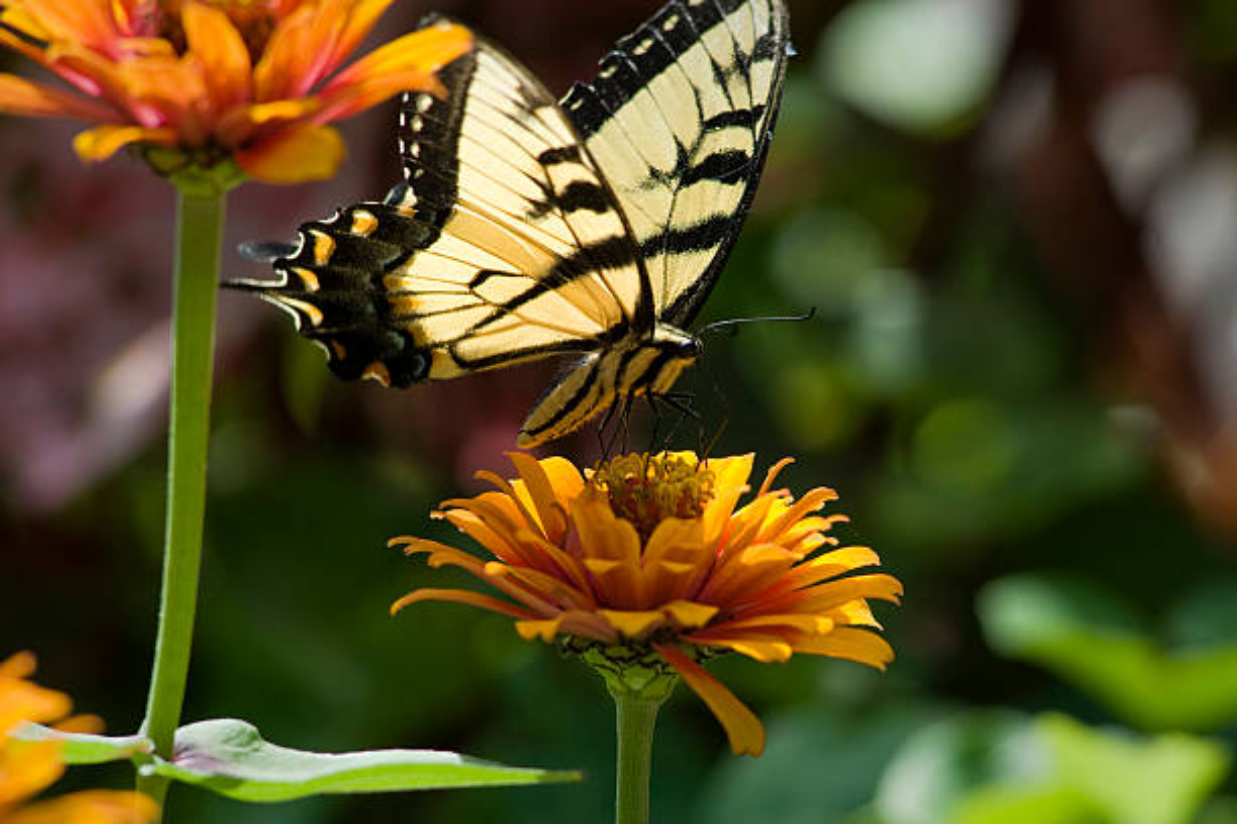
- wondering how long the orange zinnia flower located at x=668, y=570 is
I need it in millimeters. Roughly is fine. Format: JSON
- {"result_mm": 83}
